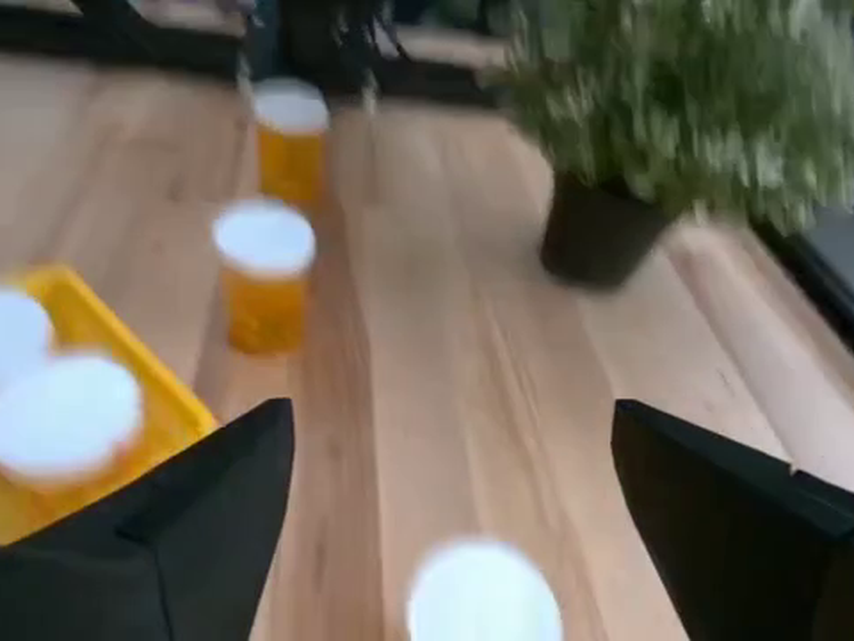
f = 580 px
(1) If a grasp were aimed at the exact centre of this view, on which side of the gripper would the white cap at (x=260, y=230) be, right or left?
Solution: Left.
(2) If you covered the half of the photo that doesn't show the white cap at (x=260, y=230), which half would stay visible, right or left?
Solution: Left.
